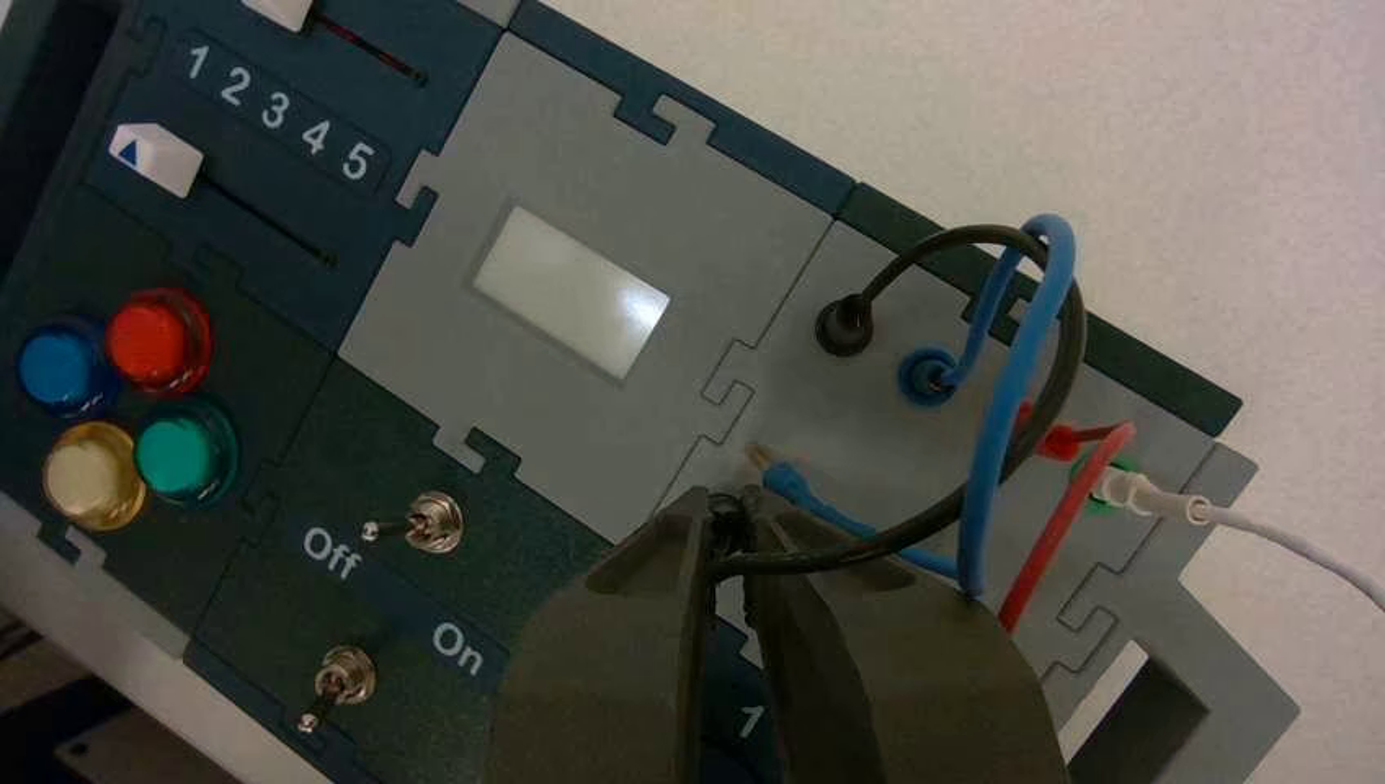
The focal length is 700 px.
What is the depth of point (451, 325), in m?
0.190
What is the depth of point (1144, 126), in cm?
23.6
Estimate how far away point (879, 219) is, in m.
0.168
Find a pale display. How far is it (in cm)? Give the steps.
Pixel: (574, 294)
Edges: (491, 245), (647, 341)
Span in pixels = √((647 - 491)² + (341 - 245)²) = 183 px
Real span ≈ 5.0 cm
Distance from the camera = focal length · real span / span in pixels = 700 · 5.0 / 183 = 19.1 cm
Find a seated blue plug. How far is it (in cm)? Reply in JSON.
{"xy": [926, 376], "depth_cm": 16.4}
